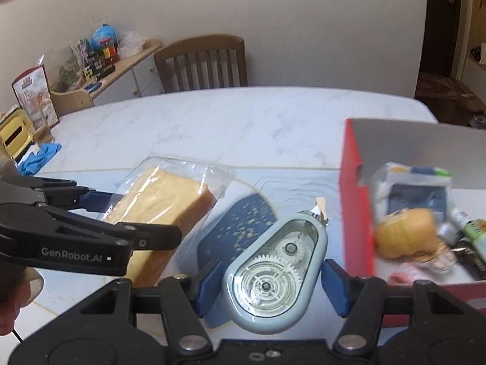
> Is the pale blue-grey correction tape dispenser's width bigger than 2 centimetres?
yes
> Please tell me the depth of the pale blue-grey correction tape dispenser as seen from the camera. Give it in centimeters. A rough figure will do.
~14 centimetres
